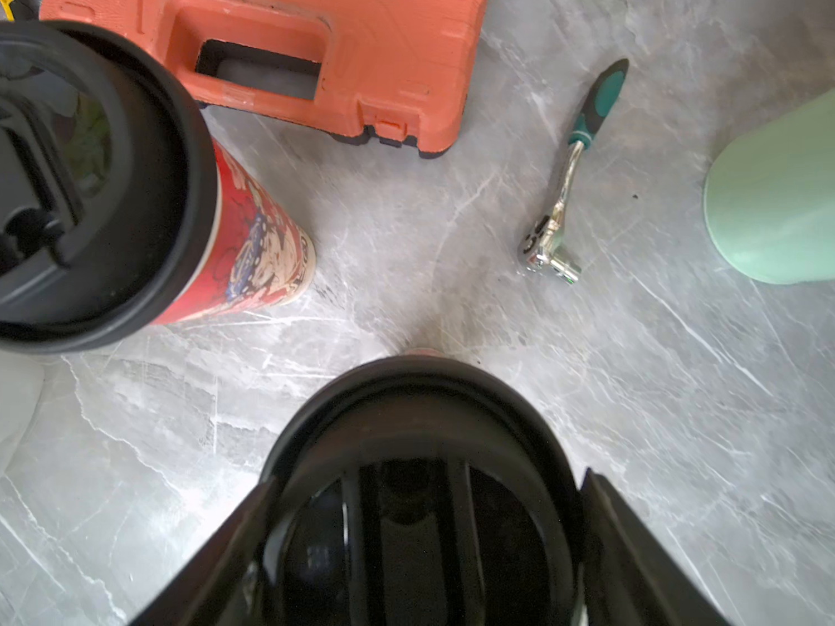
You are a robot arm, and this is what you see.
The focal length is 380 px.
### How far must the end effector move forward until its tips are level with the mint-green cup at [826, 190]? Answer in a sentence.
The gripper's remaining advance to be level with the mint-green cup at [826, 190] is 13.3 cm.

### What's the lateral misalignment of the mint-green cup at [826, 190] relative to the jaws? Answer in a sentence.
Taken left-right from the claw, the mint-green cup at [826, 190] is located 21.2 cm right.

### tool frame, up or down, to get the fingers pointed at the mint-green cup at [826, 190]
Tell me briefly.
It's up.

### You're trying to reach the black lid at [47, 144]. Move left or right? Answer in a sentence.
The side of the gripper that the black lid at [47, 144] is on is the left.

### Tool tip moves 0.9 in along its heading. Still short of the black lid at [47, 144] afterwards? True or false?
true

